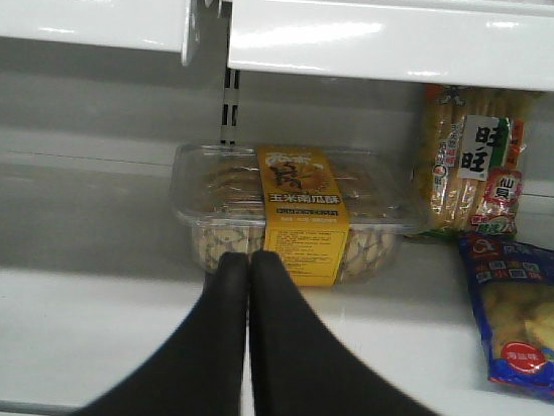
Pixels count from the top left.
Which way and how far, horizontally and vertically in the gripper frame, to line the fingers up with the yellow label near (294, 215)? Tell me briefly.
You'd move 41 millimetres right and 130 millimetres down.
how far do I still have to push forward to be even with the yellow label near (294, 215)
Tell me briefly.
About 289 millimetres along the axis.
